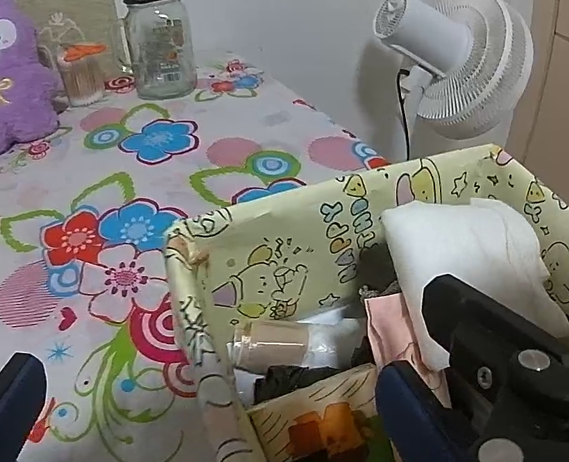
- What's the distance to the cloth @ (468, 247) from the camera position?
A. 7 inches
B. 3 inches
C. 1 inch
- A
- Which is the far one, the small orange-topped jar @ (81, 74) or the flowered tablecloth @ (36, 241)?
A. the small orange-topped jar
B. the flowered tablecloth
- A
- Ranking the surface at (251, 79) and the surface at (373, 63) by distance from the camera, which comes out farther?
A. the surface at (251, 79)
B. the surface at (373, 63)
- B
- i need the depth for the surface at (109, 195)
A. 25 inches
B. 14 inches
C. 7 inches
- B
- How far does the surface at (107, 390) lie from the point of view of this shot?
A. 5 inches
B. 8 inches
- B
- Distance from camera: which is greater, the surface at (452, 350) or the surface at (9, 16)?
A. the surface at (9, 16)
B. the surface at (452, 350)
- A
- Estimate the camera's range to the surface at (211, 137).
A. 17 inches
B. 51 inches
C. 29 inches
D. 9 inches
- A
- Measure the flowered tablecloth @ (36, 241) to the surface at (107, 390), straight line.
A. 13 inches
B. 6 inches
- B
